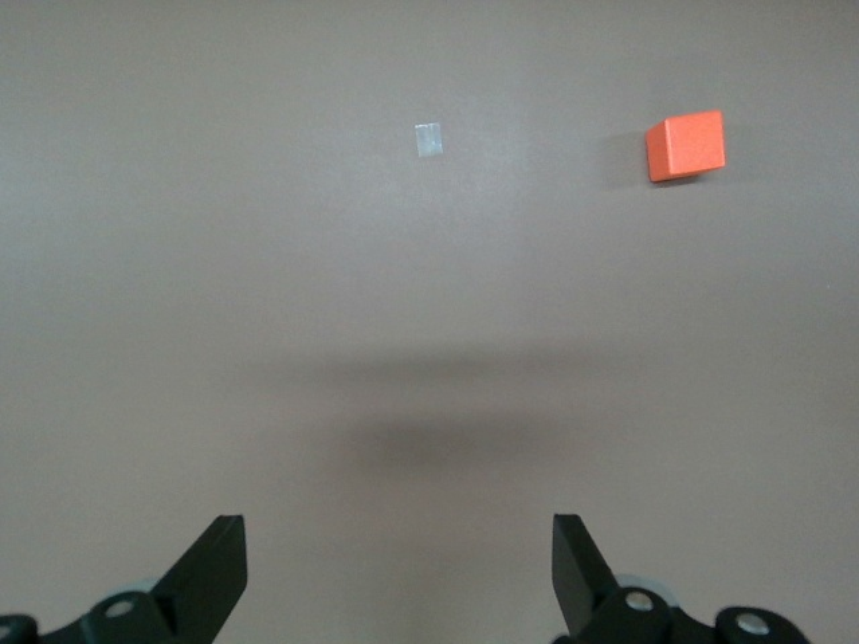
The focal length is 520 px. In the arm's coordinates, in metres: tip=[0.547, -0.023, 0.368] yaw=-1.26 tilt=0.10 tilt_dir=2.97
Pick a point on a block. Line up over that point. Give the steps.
Block: pixel (687, 144)
Going straight down, the gripper lands at: (441, 323)
Offset right in the image ≈ 0.219 m
Offset up in the image ≈ 0.165 m
Image right, in the arm's axes = (cos(yaw), sin(yaw)) = (cos(-1.26), sin(-1.26)) = (0.306, -0.952)
Image up, in the arm's axes = (-sin(yaw), cos(yaw)) = (0.952, 0.306)
Move = offset right * image right + offset up * image up = 0.219 * (0.306, -0.952) + 0.165 * (0.952, 0.306) = (0.224, -0.158) m
Target = tip + move = (0.547, -0.023) + (0.224, -0.158) = (0.771, -0.181) m
Distance to move = sqrt(0.224^2 + (-0.158)^2) = 0.274 m
Lined up to begin with (within 0.02 m)? 0.274 >= 0.02, so no
